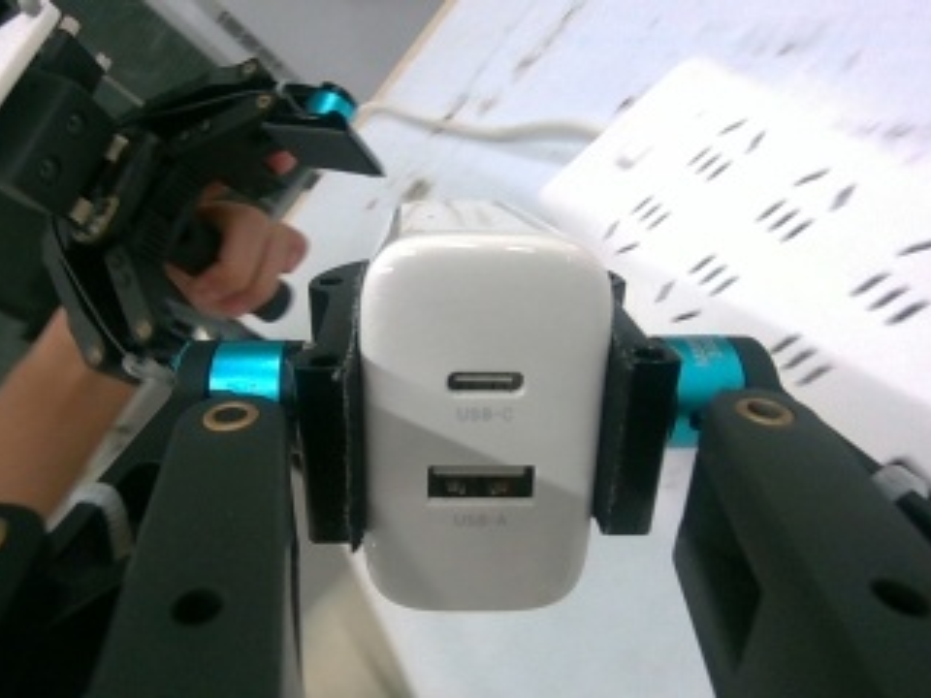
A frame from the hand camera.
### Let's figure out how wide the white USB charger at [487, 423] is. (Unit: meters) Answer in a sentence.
The estimated width of the white USB charger at [487, 423] is 0.033 m.

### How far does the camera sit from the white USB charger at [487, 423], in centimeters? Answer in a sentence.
Seen from the camera, the white USB charger at [487, 423] lies at a depth of 9.1 cm.

